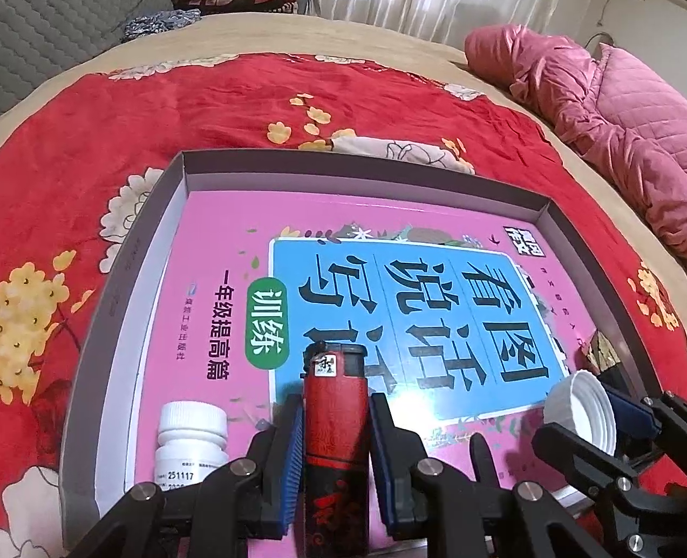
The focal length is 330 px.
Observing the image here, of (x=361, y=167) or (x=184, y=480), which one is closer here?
(x=184, y=480)

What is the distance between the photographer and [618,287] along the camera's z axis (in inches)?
9.83

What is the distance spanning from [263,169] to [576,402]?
0.769 feet

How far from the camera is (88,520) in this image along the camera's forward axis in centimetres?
6.1

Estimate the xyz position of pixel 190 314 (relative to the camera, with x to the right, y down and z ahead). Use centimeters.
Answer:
(-7.2, 1.6, 14.4)

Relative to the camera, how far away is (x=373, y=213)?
0.220 meters

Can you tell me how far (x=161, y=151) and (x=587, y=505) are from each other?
1.125 feet

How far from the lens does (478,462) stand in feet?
0.381

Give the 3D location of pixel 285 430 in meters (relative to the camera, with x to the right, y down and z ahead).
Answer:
(-0.018, 0.045, 0.090)

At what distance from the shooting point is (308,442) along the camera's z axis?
3.97 inches

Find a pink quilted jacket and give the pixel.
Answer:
[638, 130]

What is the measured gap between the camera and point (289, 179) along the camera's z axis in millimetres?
217

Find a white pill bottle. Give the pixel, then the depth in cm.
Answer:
[190, 443], 8.5 cm

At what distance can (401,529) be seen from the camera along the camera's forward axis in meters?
0.058

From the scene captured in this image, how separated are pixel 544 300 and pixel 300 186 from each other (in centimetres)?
18.6

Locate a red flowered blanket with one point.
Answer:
(45, 156)

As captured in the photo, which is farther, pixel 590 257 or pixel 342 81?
pixel 342 81

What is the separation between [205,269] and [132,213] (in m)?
0.076

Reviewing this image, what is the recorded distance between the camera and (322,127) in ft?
0.955

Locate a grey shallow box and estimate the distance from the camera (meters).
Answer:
(126,276), 0.129 meters

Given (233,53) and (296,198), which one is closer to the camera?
(296,198)
